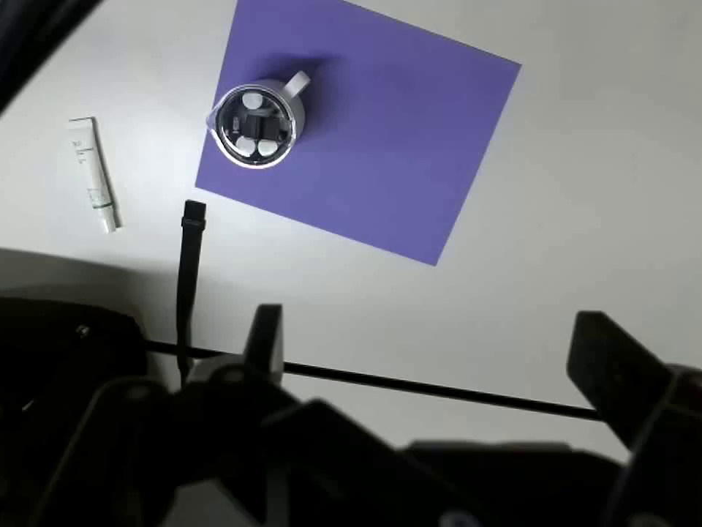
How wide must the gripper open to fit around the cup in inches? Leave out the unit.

3.9

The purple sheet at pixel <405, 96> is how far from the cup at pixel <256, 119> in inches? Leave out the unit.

7.3

